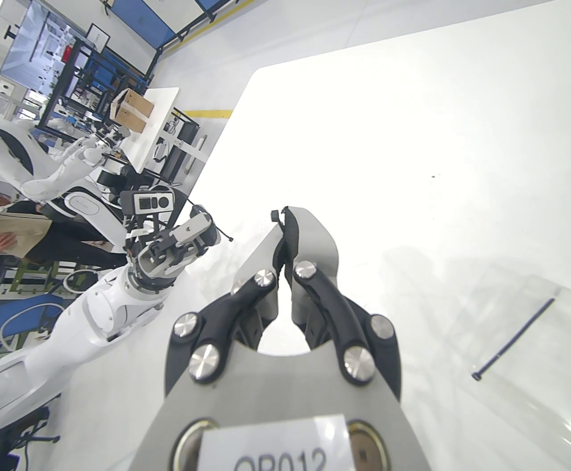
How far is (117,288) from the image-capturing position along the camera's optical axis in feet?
0.971

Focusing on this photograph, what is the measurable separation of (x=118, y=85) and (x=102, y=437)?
446.6cm

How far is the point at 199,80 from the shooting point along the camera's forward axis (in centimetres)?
249.8

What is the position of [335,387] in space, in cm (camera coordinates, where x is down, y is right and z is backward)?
(4.4, 1.2, -5.4)

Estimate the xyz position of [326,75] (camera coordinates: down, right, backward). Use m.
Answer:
(-0.297, 0.074, -0.401)

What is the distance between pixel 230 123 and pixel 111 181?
2569 millimetres

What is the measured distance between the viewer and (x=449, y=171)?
0.789 ft

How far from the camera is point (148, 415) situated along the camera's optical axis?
59.58 inches

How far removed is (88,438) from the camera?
6.355 feet

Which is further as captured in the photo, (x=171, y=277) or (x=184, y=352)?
(x=171, y=277)

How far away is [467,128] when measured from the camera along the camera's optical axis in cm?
24.1

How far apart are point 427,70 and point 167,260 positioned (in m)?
0.443

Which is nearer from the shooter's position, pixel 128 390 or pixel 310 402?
pixel 310 402

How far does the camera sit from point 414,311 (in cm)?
22.4

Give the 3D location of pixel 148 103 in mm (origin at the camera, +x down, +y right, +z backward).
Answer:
(-806, -943, -1323)

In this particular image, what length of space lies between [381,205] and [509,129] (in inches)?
5.81

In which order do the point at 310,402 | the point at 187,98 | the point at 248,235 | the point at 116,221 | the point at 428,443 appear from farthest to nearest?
the point at 187,98, the point at 116,221, the point at 248,235, the point at 428,443, the point at 310,402

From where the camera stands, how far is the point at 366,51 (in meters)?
0.361

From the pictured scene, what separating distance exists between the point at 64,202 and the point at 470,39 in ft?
6.282

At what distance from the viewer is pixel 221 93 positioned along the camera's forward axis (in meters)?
2.097

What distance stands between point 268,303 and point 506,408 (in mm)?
247

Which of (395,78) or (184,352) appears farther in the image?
(395,78)

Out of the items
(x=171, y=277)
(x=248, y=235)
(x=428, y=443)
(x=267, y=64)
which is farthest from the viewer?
(x=267, y=64)
